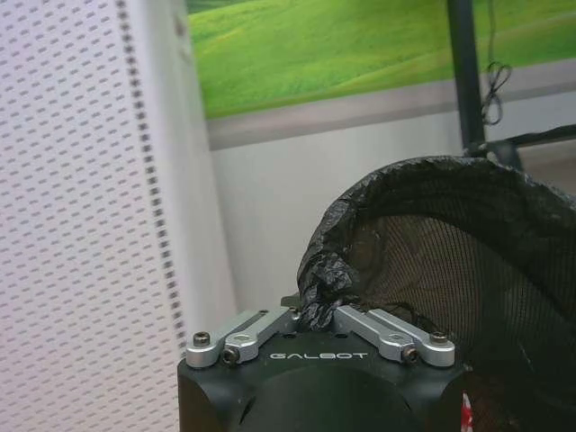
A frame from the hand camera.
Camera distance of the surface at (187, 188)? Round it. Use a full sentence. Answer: The distance between the lens and the surface at (187, 188) is 50 cm.
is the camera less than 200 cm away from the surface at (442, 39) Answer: yes
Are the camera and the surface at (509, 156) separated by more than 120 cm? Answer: no
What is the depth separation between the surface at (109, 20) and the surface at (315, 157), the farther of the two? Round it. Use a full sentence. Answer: How much farther the surface at (315, 157) is than the surface at (109, 20) from the camera: 53 cm.
